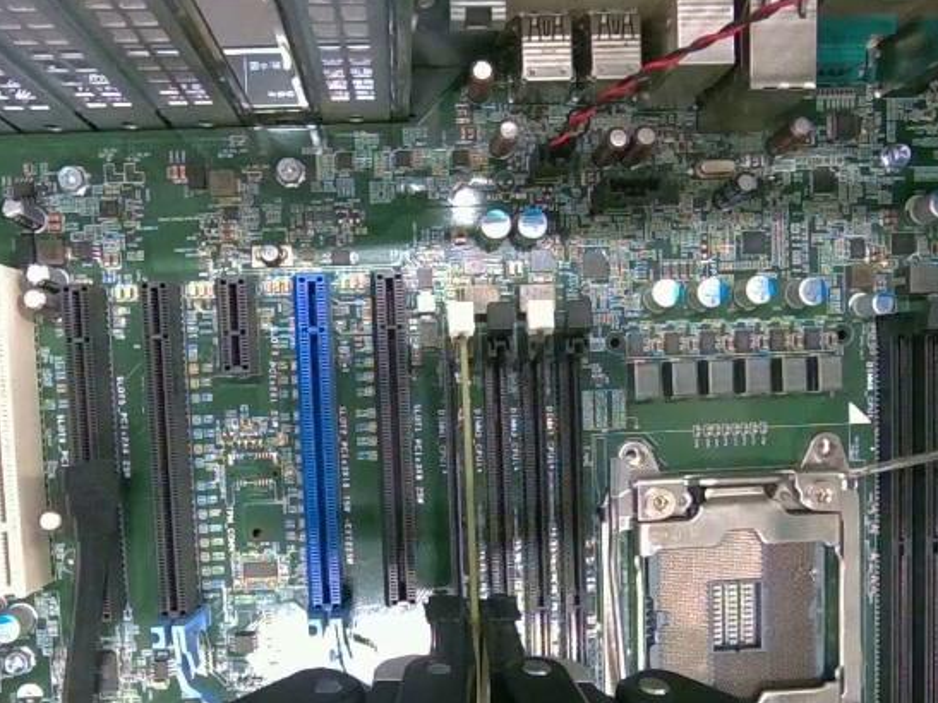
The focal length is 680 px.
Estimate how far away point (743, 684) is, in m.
0.193
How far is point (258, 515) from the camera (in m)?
0.189
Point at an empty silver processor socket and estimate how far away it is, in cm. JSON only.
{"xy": [734, 585], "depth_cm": 19.2}
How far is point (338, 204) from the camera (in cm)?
18.6
